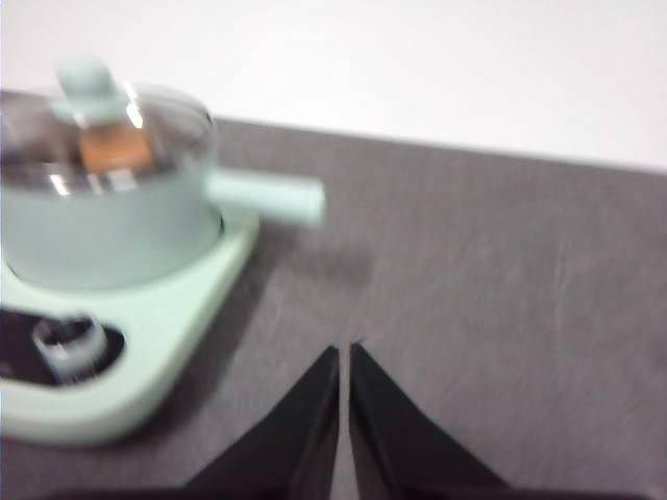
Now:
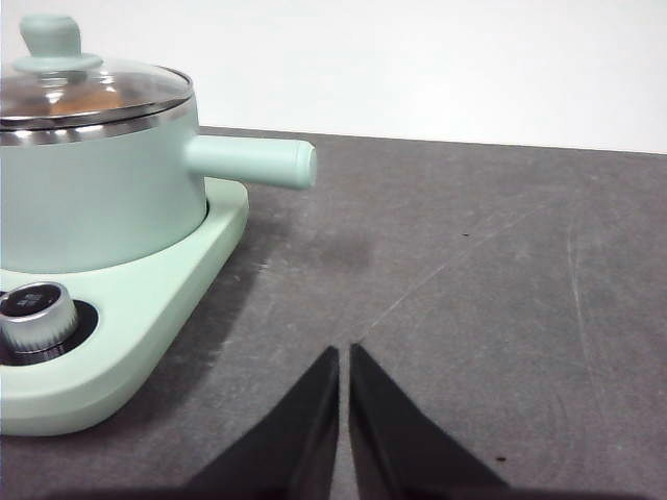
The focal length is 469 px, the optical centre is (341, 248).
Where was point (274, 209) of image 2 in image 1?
hidden
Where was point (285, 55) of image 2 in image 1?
[297, 54]
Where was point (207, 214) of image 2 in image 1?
[221, 232]
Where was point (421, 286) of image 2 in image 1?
[416, 305]
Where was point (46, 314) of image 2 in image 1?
[80, 342]
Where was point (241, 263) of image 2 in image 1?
[249, 274]
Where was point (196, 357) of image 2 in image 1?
[208, 368]
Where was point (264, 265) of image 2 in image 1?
[271, 276]
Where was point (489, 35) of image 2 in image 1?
[498, 47]
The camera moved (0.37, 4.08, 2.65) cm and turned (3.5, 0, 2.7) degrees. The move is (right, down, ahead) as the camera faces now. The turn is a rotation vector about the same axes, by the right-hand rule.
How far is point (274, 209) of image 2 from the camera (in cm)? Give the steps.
Same point in image 1: hidden, so can't triangulate
Depth ~ 48.9 cm
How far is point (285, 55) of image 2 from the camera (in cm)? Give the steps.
Same point in image 1: (297, 54)
Lens distortion: small
With the camera's turn undone = (297, 54) rotated by (-3.5, 0, -2.7) degrees = (290, 89)
Disparity in y = 89 - 55 = 34 px
Pixels from centre = 89 - 248 = -159 px
Depth = (focal length * move down - pixels from centre * move ahead) / disparity = (469 * 4.08 - (-159) * 2.65) / 34 = (1913.52 - (-421.35)) / 34 = 2334.87 / 34 = 68.7 cm
